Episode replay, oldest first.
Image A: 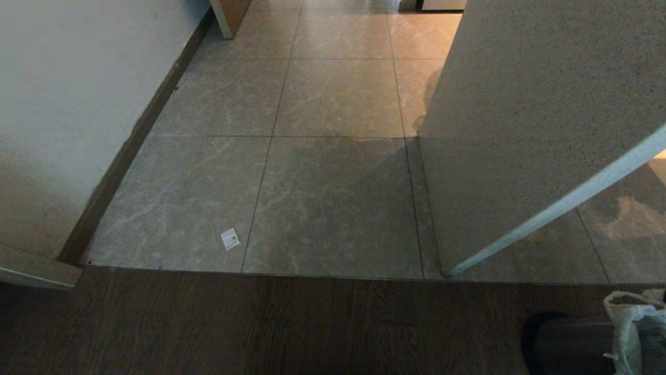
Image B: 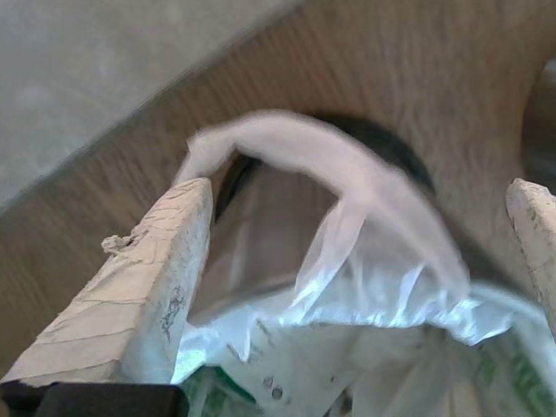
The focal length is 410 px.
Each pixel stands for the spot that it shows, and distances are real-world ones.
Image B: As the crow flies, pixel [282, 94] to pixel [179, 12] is 11.7 centimeters.
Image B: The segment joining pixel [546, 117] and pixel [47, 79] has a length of 48.4 centimeters.
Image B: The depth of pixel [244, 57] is 39.5 centimeters.
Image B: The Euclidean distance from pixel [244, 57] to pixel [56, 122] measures 19.0 centimeters.
